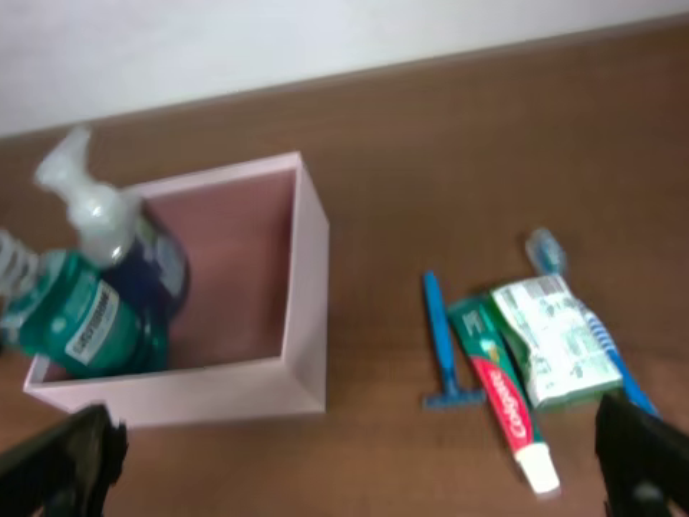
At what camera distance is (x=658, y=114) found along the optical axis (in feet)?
1.475

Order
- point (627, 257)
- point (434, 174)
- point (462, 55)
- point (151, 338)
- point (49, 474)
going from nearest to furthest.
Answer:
point (49, 474) → point (627, 257) → point (151, 338) → point (434, 174) → point (462, 55)

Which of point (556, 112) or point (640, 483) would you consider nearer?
point (640, 483)

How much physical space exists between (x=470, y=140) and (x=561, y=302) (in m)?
0.230

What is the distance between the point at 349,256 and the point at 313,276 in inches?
2.76

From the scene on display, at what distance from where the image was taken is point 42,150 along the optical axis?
0.712 metres

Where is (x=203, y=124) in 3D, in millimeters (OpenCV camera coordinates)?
(-196, -186, 639)

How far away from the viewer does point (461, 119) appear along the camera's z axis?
0.514 metres

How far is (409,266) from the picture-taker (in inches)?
16.20

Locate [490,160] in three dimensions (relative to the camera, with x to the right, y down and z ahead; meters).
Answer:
(0.146, -0.098, 0.467)

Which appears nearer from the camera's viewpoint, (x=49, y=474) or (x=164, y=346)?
(x=49, y=474)

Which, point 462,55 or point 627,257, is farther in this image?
point 462,55

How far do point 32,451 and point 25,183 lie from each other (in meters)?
0.738

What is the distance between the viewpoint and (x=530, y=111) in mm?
495

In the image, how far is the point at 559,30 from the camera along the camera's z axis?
556mm

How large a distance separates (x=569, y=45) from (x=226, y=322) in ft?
1.644

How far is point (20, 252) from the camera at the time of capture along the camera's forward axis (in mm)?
290

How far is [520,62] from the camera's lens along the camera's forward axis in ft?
1.808

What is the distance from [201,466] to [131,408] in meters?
0.068

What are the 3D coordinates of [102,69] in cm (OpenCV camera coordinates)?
(-34.6, -27.0, 65.6)

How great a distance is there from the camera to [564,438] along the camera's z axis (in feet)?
0.986

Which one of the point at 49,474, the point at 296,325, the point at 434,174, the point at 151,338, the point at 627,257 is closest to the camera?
the point at 49,474

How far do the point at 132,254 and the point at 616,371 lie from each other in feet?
1.189
